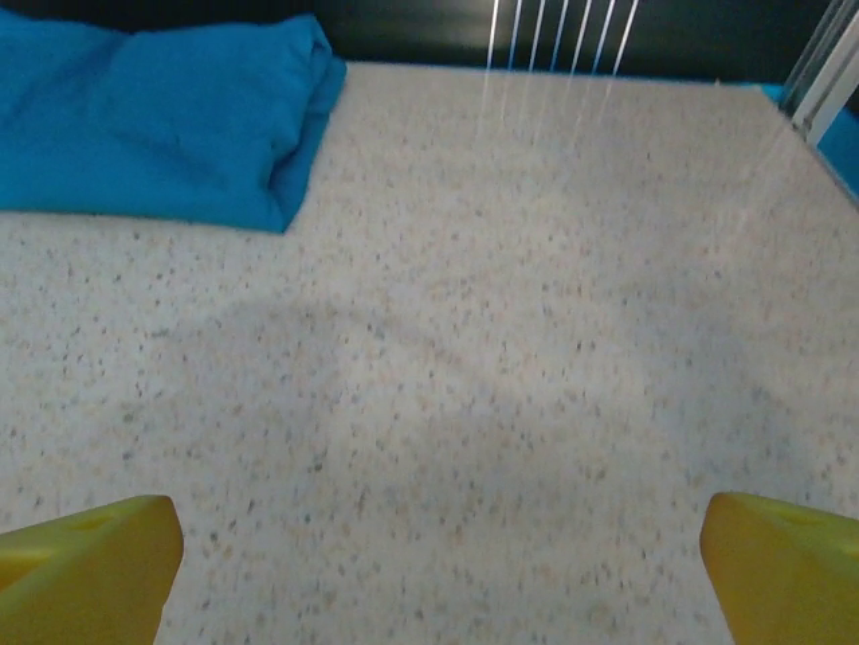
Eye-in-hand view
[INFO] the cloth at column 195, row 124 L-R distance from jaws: 14.4cm to the left
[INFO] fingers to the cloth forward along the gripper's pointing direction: 26.5cm
